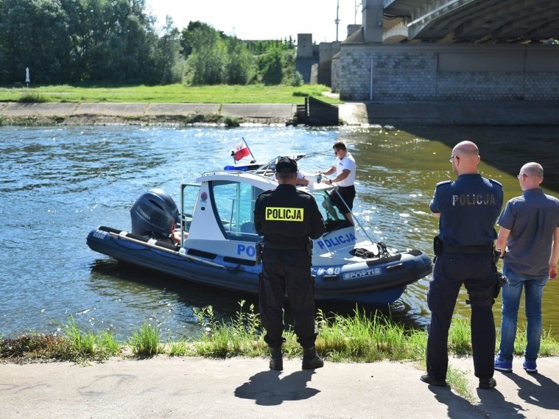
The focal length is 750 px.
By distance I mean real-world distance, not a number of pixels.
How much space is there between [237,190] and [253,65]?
5413 centimetres

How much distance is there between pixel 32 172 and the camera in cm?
2324

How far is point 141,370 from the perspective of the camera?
6143 millimetres

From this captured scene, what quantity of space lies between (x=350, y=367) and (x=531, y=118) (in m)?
36.1

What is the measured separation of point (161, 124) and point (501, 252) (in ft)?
112

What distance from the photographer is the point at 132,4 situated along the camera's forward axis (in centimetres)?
6250

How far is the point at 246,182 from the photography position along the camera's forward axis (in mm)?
10391

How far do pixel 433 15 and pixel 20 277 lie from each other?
28.1m

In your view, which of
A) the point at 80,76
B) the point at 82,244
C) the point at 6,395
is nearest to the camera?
the point at 6,395

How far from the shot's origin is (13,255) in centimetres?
1342

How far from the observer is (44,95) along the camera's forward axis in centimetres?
4312

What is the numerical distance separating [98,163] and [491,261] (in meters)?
21.4

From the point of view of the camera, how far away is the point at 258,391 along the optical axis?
5620 millimetres

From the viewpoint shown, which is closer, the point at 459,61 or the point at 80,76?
the point at 459,61

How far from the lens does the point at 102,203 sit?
18.4 metres

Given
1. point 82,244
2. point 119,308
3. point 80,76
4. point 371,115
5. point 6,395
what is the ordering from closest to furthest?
1. point 6,395
2. point 119,308
3. point 82,244
4. point 371,115
5. point 80,76

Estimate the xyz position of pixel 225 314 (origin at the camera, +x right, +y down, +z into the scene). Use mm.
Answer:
(-733, 1427, 10262)

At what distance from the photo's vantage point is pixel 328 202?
34.8ft

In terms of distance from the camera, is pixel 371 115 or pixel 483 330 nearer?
pixel 483 330

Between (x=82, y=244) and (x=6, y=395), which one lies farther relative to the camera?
(x=82, y=244)

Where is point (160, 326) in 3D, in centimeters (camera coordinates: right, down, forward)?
(-154, 151, 970)

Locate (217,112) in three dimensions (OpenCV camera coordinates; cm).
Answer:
(-327, -513, 3971)

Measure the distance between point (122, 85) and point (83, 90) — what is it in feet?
23.6
